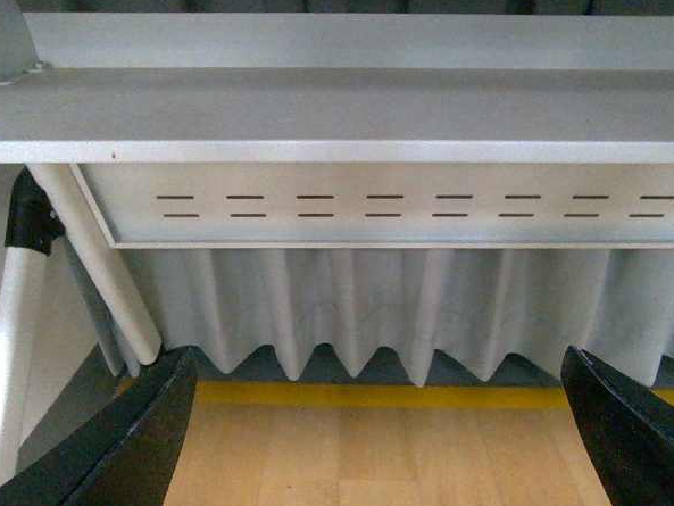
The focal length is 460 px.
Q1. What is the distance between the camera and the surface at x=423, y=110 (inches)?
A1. 17.4

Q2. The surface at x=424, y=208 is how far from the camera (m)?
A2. 0.578

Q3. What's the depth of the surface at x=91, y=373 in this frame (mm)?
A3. 721

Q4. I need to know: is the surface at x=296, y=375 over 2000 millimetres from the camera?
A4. no

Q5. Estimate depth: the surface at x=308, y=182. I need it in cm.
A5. 54.6

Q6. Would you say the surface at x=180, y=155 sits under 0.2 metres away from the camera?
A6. no

